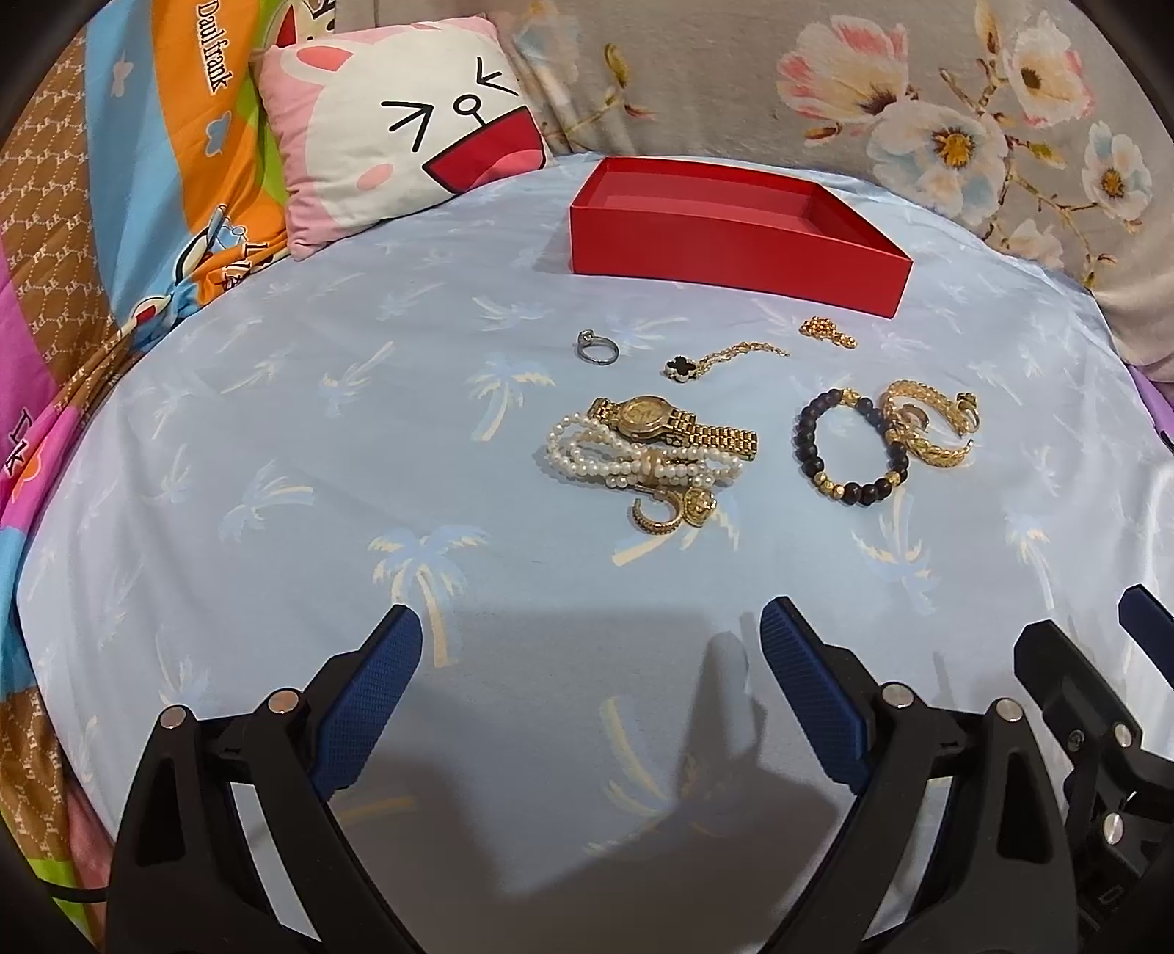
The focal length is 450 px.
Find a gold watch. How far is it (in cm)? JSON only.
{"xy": [646, 419], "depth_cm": 17.5}
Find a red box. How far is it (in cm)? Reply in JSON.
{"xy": [674, 220], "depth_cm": 24.7}
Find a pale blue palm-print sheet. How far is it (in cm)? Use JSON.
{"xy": [593, 770], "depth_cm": 10.0}
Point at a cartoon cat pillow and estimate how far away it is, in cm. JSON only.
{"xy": [389, 120], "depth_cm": 34.6}
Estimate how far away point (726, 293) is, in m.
0.27
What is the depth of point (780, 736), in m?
0.10
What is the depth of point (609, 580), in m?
0.14
